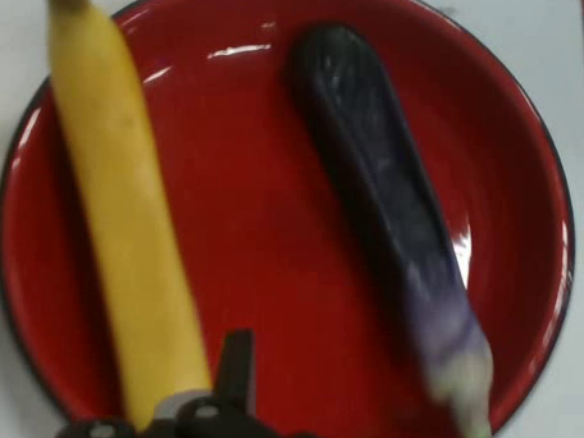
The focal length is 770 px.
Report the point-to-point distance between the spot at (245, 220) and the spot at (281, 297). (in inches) 1.6 inches
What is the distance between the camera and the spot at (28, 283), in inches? 12.2 inches
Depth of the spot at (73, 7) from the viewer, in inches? 12.1 inches
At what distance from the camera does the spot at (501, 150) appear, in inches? 14.3 inches
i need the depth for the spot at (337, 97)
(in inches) 13.6 inches
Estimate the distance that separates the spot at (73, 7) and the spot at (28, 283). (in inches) 4.3 inches
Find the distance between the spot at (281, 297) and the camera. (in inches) 13.2 inches
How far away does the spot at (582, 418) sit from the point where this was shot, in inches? 13.0 inches
